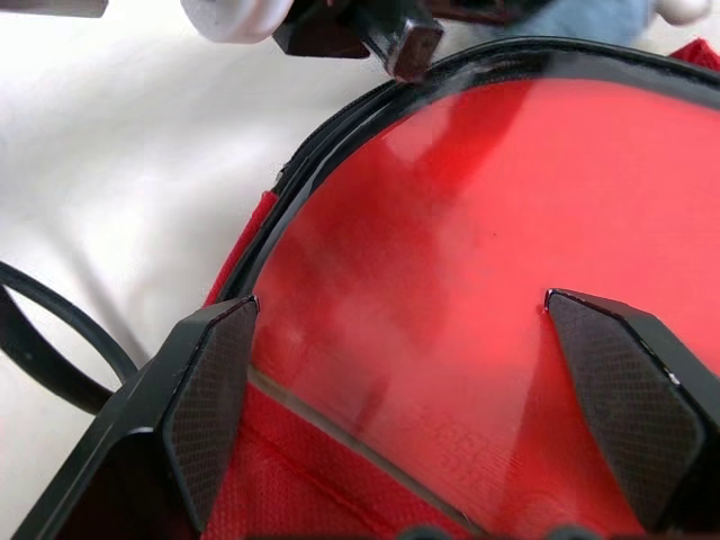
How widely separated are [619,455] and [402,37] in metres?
0.086

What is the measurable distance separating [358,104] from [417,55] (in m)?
0.039

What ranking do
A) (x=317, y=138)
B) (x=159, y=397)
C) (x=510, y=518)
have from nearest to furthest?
(x=159, y=397) → (x=510, y=518) → (x=317, y=138)

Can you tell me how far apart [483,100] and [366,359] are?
0.284 ft

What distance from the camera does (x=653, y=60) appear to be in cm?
13.6

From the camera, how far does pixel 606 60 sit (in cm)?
13.7

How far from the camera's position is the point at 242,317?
9.3cm

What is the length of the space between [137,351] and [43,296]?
3.2 centimetres

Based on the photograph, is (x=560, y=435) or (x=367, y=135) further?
(x=367, y=135)

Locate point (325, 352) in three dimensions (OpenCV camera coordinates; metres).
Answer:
(-0.007, 0.019, 0.101)

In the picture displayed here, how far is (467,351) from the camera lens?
0.100 meters

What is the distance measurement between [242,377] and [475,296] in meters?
0.057

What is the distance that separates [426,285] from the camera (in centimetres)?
10.8

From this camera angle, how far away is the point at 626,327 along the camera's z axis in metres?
0.073

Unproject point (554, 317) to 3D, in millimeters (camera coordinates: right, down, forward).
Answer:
(45, 11, 100)

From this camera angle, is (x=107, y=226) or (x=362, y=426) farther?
(x=107, y=226)

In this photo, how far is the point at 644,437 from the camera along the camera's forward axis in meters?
0.069

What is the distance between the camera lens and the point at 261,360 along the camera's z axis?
100 millimetres

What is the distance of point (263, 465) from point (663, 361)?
0.071 meters

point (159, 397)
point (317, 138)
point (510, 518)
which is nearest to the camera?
point (159, 397)

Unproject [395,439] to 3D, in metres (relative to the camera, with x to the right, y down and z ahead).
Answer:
(0.008, 0.035, 0.091)

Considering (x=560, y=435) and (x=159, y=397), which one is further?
(x=560, y=435)

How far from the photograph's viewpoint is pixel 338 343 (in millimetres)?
102
